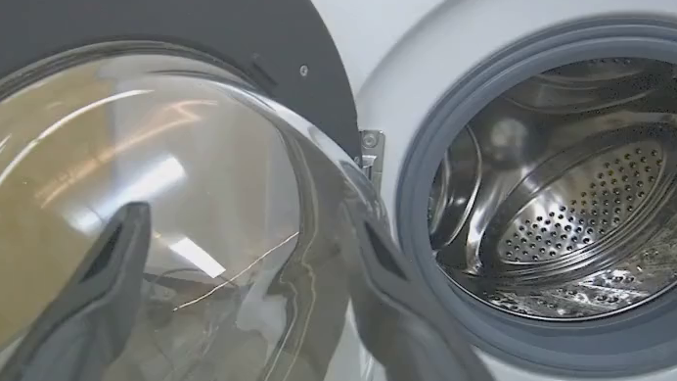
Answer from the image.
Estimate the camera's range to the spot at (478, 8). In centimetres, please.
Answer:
42.3 centimetres
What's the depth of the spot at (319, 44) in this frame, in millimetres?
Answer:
330 millimetres
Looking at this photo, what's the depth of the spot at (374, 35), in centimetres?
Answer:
42.4 centimetres
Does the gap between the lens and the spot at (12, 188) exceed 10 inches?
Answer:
nope
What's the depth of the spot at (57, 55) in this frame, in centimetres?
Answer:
18.0 centimetres
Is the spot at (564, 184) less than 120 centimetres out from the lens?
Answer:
yep
